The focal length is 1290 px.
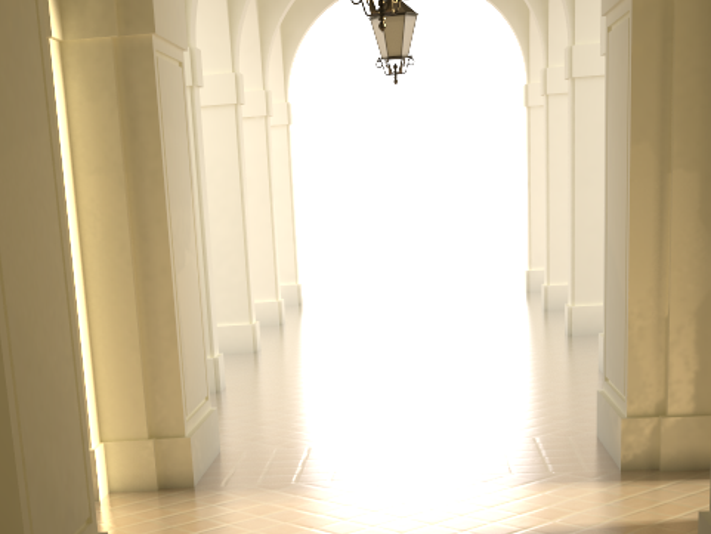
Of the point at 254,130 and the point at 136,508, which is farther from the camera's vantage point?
the point at 254,130

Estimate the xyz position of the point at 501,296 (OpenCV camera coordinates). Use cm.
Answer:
(290, 62, 2654)

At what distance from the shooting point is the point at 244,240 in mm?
19739

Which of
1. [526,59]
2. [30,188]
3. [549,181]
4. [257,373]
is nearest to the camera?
[30,188]

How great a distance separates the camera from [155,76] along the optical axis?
1058 cm

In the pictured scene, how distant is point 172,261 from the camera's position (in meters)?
10.7

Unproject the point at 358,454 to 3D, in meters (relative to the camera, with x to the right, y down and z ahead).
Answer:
(0.04, 1.67, 11.70)

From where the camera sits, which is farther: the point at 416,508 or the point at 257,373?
the point at 257,373

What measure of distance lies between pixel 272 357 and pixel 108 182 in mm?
8792

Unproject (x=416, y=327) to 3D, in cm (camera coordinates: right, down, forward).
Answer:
(100, 100, 2186)

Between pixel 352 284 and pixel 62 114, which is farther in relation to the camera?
pixel 352 284

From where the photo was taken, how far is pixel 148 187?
10.6 meters

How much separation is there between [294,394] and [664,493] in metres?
6.51

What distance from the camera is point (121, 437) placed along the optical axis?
10.7 m

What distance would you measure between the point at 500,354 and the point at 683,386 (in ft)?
24.9

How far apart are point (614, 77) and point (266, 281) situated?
13.0 m

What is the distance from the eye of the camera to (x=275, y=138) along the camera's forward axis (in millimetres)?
27258

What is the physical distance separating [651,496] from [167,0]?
217 inches

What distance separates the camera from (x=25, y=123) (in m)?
6.93

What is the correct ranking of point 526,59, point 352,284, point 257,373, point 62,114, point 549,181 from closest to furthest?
point 62,114
point 257,373
point 549,181
point 526,59
point 352,284

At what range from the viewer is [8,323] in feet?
20.7

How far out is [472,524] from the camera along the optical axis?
907 cm

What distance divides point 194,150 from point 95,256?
17.7 feet
